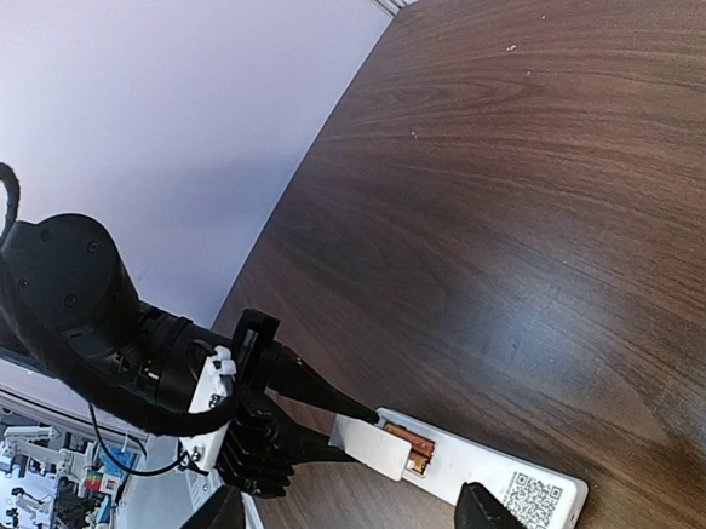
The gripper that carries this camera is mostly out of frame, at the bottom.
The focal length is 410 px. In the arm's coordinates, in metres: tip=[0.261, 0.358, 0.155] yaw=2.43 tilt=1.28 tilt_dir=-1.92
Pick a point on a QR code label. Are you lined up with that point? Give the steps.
QR code label: pixel (533, 501)
Spot straight below the gripper: (550, 515)
Offset right in the picture ~ -0.008 m
Offset up in the picture ~ 0.009 m
Picture right, in the arm's axes = (cos(yaw), sin(yaw)) = (cos(2.43), sin(2.43)) = (-0.757, 0.653)
Picture up, in the arm's axes = (-sin(yaw), cos(yaw)) = (-0.653, -0.757)
Move = offset right * picture right + offset up * picture up = -0.008 * (-0.757, 0.653) + 0.009 * (-0.653, -0.757) = (0.000, -0.012) m
Target = tip + move = (0.261, 0.358) + (0.000, -0.012) = (0.261, 0.346) m
Length of the move = sqrt(0.000**2 + (-0.012)**2) = 0.012 m
Lined up (within 0.02 m)? 0.012 < 0.02, so yes
